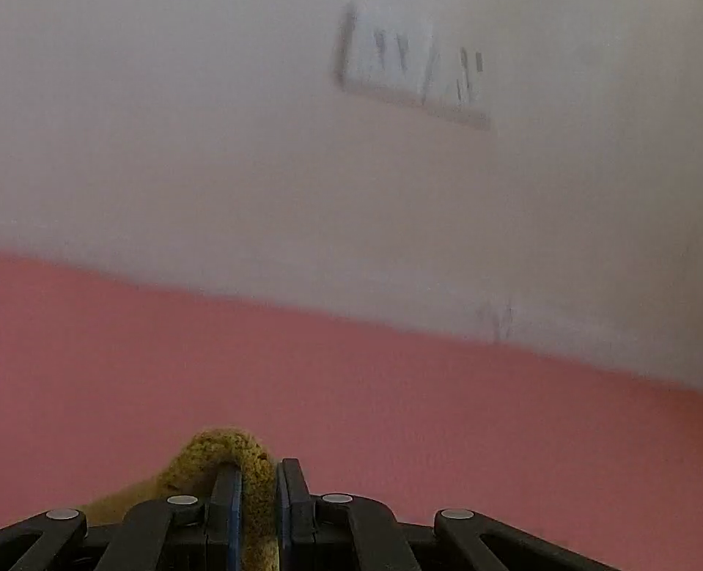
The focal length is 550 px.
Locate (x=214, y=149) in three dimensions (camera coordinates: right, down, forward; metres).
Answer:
(-0.147, -0.153, 0.586)

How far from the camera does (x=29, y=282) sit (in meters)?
0.609

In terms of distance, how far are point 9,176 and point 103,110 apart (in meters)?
0.159

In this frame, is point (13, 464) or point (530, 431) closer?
point (13, 464)

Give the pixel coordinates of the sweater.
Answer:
(248, 465)

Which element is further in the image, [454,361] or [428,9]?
[454,361]

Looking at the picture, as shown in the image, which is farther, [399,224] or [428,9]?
[399,224]

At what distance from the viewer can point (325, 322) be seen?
2.245 feet

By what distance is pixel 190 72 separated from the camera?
0.545 metres

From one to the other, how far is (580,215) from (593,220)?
18 millimetres

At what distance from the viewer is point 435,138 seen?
585 mm

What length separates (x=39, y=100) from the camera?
1.790 ft

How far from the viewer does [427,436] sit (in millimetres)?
544

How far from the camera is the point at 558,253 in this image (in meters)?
0.647

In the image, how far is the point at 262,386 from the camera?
21.58 inches

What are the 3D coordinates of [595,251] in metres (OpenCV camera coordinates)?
(0.307, -0.049, 0.645)

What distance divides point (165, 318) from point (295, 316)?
0.161 meters

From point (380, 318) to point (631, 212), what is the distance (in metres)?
0.349
